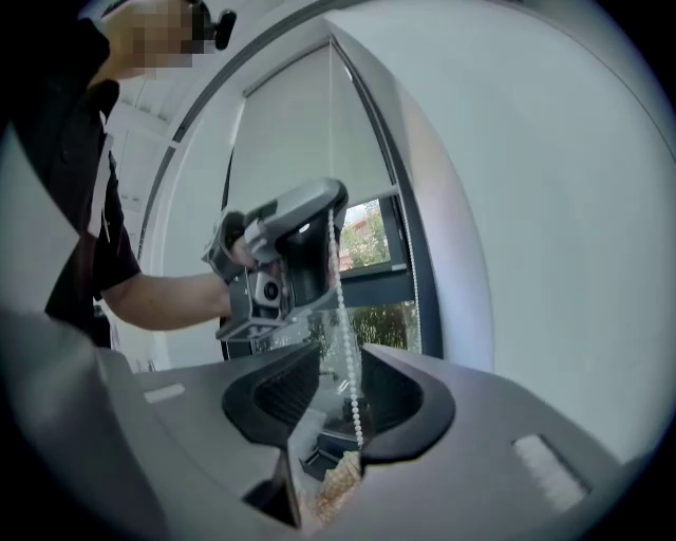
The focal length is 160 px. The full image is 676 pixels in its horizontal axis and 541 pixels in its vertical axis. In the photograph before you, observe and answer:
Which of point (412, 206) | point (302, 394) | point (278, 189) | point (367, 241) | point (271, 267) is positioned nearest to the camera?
point (302, 394)

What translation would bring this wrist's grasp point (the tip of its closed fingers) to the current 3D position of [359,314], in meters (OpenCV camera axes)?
(0.048, 0.064, 0.290)

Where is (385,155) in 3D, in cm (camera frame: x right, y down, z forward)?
(10.4, -28.2, 34.6)

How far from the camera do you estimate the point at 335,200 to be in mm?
137

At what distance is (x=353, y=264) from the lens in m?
0.40

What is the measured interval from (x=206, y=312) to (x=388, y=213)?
0.41 m

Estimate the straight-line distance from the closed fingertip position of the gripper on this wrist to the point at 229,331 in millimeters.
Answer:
114

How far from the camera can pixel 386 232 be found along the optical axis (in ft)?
1.23

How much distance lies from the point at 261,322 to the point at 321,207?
126mm

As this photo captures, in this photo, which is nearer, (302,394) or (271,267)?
(302,394)

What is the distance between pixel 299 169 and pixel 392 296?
1.539 ft

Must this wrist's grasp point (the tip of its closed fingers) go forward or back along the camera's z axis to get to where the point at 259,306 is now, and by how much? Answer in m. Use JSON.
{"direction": "forward", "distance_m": 0.037}

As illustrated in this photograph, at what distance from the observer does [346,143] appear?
39.1cm

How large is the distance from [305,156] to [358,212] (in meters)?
0.27

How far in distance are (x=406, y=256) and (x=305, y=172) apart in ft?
1.26

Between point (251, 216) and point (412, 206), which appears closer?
point (251, 216)

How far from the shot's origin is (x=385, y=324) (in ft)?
1.23

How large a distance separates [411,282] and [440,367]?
314 mm

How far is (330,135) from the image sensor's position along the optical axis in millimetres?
415

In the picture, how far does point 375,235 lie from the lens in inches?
15.11

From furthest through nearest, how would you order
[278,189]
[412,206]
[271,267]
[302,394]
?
[278,189] > [412,206] > [271,267] > [302,394]

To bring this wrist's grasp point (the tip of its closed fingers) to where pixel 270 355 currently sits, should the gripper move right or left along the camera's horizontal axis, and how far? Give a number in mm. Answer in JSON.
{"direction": "left", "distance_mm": 30}

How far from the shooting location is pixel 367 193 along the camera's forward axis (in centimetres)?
36.3

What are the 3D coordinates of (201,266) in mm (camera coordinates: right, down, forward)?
(-565, -6, 511)

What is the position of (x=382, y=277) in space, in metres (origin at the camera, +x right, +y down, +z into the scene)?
(0.095, 0.022, 0.378)

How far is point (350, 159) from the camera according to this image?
1.266 feet

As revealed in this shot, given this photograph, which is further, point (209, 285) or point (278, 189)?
point (278, 189)
